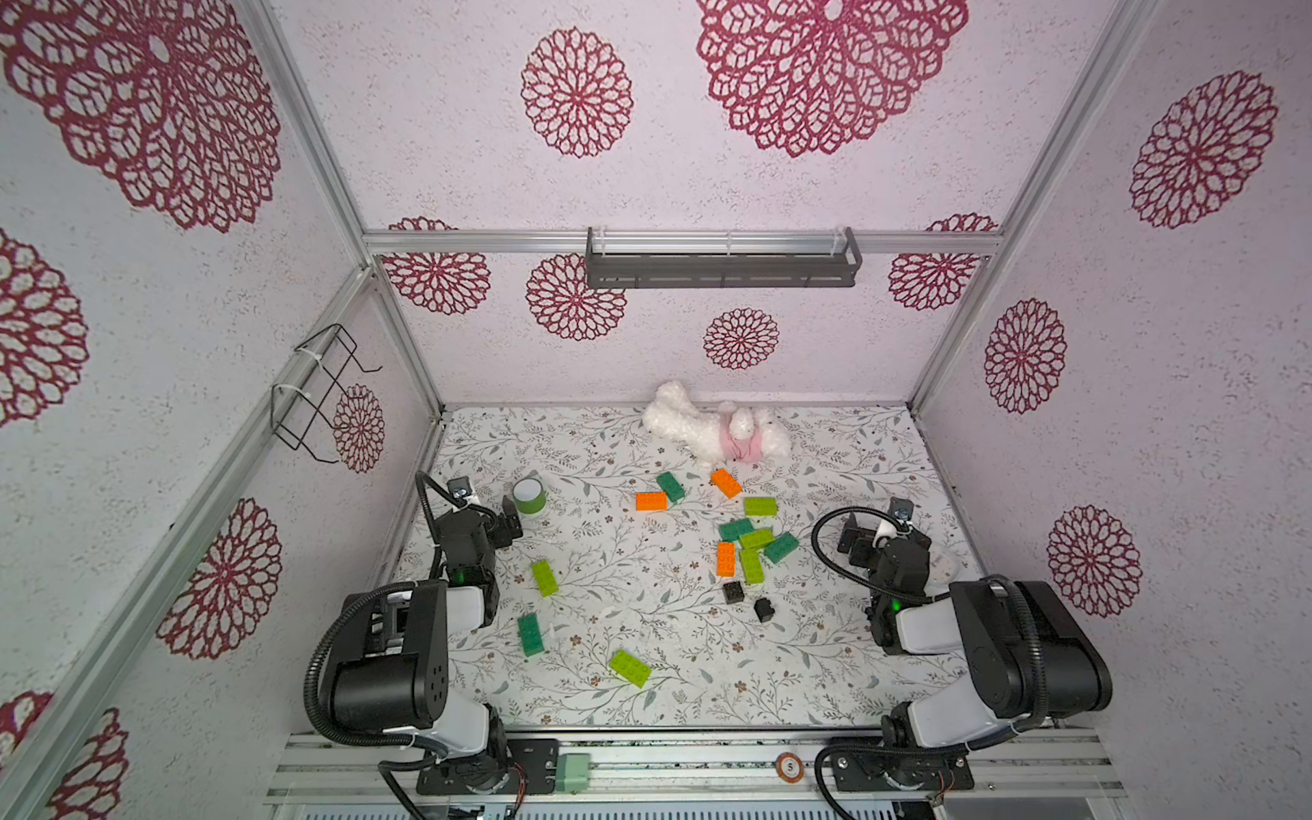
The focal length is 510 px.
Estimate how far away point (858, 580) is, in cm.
73.3
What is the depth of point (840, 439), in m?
1.18
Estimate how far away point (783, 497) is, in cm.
107.0
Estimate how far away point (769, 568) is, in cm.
96.7
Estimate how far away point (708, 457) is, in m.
1.09
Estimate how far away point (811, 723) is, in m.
0.80
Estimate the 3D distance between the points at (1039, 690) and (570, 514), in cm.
79.0
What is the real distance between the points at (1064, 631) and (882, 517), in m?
0.32
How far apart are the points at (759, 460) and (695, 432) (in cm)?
17.2
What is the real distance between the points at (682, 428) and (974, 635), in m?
0.65
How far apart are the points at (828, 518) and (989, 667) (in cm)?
34.8
